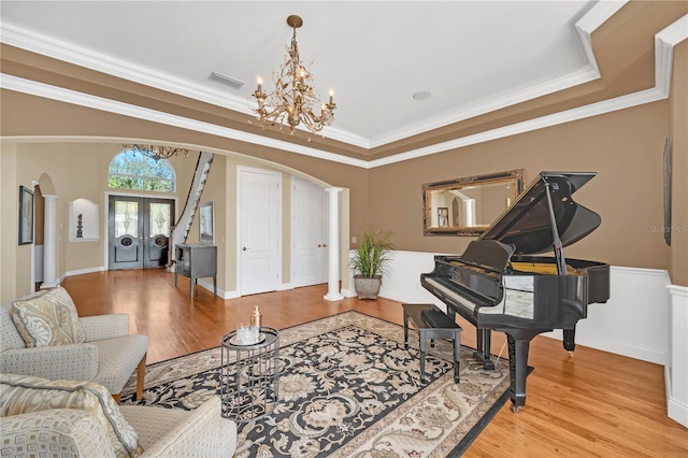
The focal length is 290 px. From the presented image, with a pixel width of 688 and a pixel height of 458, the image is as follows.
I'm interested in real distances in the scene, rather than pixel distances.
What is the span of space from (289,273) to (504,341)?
4.29m

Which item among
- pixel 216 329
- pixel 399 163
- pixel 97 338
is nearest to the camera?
pixel 97 338

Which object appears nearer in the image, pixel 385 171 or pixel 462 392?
pixel 462 392

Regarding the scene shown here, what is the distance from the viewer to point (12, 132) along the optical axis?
2627 millimetres

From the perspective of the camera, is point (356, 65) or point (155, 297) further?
point (155, 297)

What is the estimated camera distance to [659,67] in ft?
7.93

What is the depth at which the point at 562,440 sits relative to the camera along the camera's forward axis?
1.81m

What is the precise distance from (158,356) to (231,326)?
1.02 metres

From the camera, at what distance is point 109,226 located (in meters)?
9.09

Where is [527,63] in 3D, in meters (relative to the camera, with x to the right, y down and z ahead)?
(1.85, -1.67, 2.93)

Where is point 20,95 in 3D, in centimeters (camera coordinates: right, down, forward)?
(-299, -124, 268)

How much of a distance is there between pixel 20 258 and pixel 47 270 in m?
2.67

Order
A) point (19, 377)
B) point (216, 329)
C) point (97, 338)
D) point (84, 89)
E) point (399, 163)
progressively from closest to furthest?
1. point (19, 377)
2. point (97, 338)
3. point (84, 89)
4. point (216, 329)
5. point (399, 163)

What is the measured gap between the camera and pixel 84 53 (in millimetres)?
2695

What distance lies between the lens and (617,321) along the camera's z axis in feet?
10.1

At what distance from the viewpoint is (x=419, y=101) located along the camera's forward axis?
3.84 meters

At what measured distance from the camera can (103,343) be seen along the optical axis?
6.77 ft

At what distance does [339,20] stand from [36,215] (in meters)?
7.92

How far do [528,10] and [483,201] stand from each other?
2470mm

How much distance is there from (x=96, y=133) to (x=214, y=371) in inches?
108

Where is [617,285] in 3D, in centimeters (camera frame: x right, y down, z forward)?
(290, 60, 307)

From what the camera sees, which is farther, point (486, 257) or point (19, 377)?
point (486, 257)

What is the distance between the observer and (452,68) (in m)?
3.05
